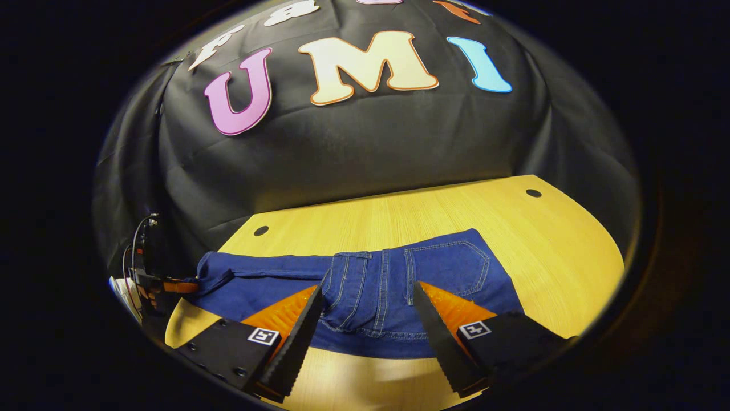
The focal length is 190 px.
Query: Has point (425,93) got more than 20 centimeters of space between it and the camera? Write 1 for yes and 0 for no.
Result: 1
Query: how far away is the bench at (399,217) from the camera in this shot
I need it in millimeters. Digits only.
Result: 440
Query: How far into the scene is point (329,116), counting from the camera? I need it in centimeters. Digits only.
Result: 42.6
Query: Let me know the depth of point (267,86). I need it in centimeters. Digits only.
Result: 34.9
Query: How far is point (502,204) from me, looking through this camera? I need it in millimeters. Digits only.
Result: 390
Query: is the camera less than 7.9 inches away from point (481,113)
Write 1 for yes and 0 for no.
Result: 0
